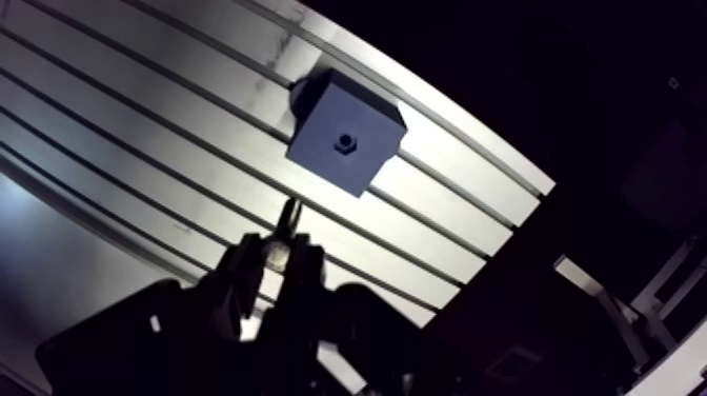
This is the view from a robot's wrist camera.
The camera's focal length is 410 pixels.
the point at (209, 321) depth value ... 105 millimetres.
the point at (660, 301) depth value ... 1853 millimetres.
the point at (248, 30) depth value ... 344 millimetres.
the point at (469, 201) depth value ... 440 millimetres.
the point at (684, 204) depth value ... 1119 millimetres.
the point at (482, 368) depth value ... 2046 millimetres.
